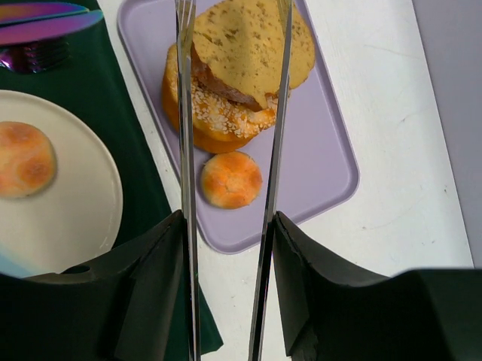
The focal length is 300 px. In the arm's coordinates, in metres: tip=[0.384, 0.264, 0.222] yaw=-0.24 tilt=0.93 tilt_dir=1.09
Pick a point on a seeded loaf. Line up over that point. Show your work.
Seeded loaf: pixel (218, 113)
Where the gripper would land: (185, 201)
Error right in the image ≈ 0.017 m
Error up in the image ≈ 0.077 m
Image right, in the arm's axes = (cos(yaw), sin(yaw)) = (cos(-0.24), sin(-0.24)) = (0.971, -0.238)
Image up, in the arm's axes = (-sin(yaw), cos(yaw)) = (0.238, 0.971)
Move = error right × image right + error up × image up = 0.017 × (0.971, -0.238) + 0.077 × (0.238, 0.971) = (0.035, 0.071) m
New position = tip + move = (0.384, 0.264) + (0.035, 0.071) = (0.419, 0.335) m
Distance to move = √(0.035² + 0.071²) = 0.079 m
Already lined up (within 0.02 m)? 0.079 ≥ 0.02, so no
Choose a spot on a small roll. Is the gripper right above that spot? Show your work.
Small roll: pixel (231, 179)
Where the gripper would land: (185, 201)
Error right in the image ≈ 0.047 m
Error up in the image ≈ 0.024 m
Image right, in the arm's axes = (cos(yaw), sin(yaw)) = (cos(-0.24), sin(-0.24)) = (0.971, -0.238)
Image up, in the arm's axes = (-sin(yaw), cos(yaw)) = (0.238, 0.971)
Move = error right × image right + error up × image up = 0.047 × (0.971, -0.238) + 0.024 × (0.238, 0.971) = (0.051, 0.012) m
New position = tip + move = (0.384, 0.264) + (0.051, 0.012) = (0.435, 0.276) m
Distance to move = √(0.051² + 0.012²) = 0.052 m
Lined up (within 0.02 m)? 0.052 ≥ 0.02, so no
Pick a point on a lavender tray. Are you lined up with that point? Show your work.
Lavender tray: pixel (324, 150)
Where the gripper would land: (185, 201)
Error right in the image ≈ 0.181 m
Error up in the image ≈ 0.065 m
Image right, in the arm's axes = (cos(yaw), sin(yaw)) = (cos(-0.24), sin(-0.24)) = (0.971, -0.238)
Image up, in the arm's axes = (-sin(yaw), cos(yaw)) = (0.238, 0.971)
Move = error right × image right + error up × image up = 0.181 × (0.971, -0.238) + 0.065 × (0.238, 0.971) = (0.191, 0.020) m
New position = tip + move = (0.384, 0.264) + (0.191, 0.020) = (0.575, 0.284) m
Distance to move = √(0.191² + 0.020²) = 0.192 m
Lined up (within 0.02 m)? 0.192 ≥ 0.02, so no
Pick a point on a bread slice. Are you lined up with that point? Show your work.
Bread slice: pixel (241, 41)
Where the gripper would land: (185, 201)
Error right in the image ≈ 0.031 m
Error up in the image ≈ 0.131 m
Image right, in the arm's axes = (cos(yaw), sin(yaw)) = (cos(-0.24), sin(-0.24)) = (0.971, -0.238)
Image up, in the arm's axes = (-sin(yaw), cos(yaw)) = (0.238, 0.971)
Move = error right × image right + error up × image up = 0.031 × (0.971, -0.238) + 0.131 × (0.238, 0.971) = (0.061, 0.120) m
New position = tip + move = (0.384, 0.264) + (0.061, 0.120) = (0.445, 0.384) m
Distance to move = √(0.061² + 0.120²) = 0.135 m
Lined up (within 0.02 m)? 0.135 ≥ 0.02, so no
